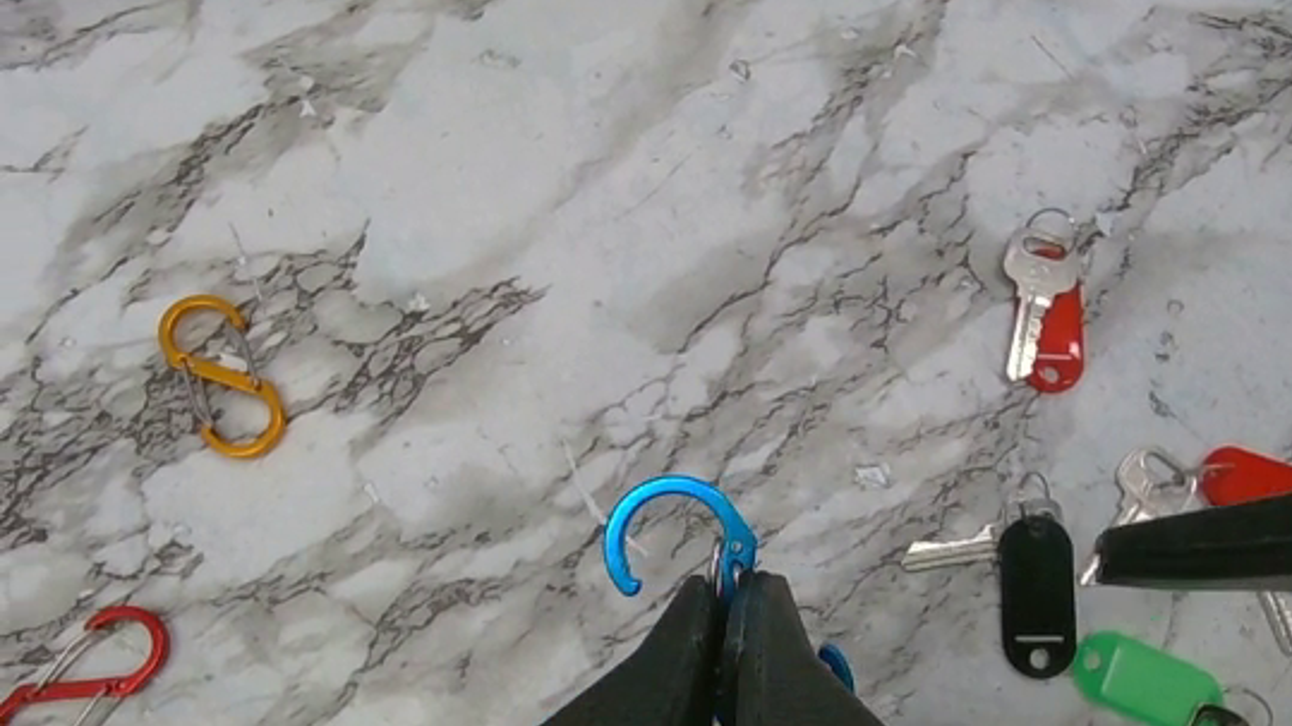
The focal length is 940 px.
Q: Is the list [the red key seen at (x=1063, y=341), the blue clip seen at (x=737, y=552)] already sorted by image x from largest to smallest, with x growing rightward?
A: Yes.
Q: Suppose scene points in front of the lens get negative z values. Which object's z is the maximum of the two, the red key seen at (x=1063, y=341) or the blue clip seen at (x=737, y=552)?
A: The blue clip.
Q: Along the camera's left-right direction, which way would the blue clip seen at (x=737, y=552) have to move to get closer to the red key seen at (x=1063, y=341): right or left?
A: Right.
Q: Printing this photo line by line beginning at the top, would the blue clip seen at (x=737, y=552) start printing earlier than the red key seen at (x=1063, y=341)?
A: No.
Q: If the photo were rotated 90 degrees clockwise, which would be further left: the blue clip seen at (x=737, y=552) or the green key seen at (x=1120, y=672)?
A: The green key.
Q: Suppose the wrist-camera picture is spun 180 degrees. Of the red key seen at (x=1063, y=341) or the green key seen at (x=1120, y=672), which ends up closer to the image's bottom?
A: The red key.
